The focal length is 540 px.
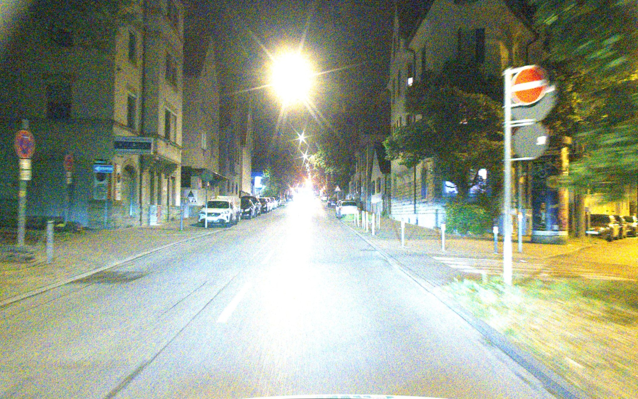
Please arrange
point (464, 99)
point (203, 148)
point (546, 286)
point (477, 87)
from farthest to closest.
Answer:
point (203, 148)
point (477, 87)
point (464, 99)
point (546, 286)

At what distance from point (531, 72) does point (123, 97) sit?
65.7 ft

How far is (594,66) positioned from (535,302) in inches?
133

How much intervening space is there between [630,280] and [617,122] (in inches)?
286

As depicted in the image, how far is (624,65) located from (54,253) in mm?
14100

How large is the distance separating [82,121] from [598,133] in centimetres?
2202

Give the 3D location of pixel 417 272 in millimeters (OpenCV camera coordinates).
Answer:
(1965, 1533, 11287)

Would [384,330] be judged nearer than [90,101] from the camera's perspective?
Yes

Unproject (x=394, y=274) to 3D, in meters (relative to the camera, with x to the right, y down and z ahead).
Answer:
(1.48, 1.57, 11.26)

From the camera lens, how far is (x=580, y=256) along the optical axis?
691 inches

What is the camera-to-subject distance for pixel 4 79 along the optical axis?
2316cm

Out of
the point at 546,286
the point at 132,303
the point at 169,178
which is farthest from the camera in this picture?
the point at 169,178

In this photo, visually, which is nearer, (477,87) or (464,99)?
(464,99)

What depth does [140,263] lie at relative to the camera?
514 inches

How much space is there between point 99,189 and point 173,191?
417 inches

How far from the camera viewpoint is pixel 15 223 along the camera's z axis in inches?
904

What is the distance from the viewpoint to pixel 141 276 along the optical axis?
11032mm

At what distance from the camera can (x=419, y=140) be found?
21.9 m

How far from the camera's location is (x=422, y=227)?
96.9 ft

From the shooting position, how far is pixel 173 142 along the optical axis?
30404 millimetres

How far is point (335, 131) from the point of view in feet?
208

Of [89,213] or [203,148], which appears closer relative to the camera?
[89,213]

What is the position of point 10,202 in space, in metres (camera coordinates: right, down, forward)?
(-13.45, 0.27, 23.01)
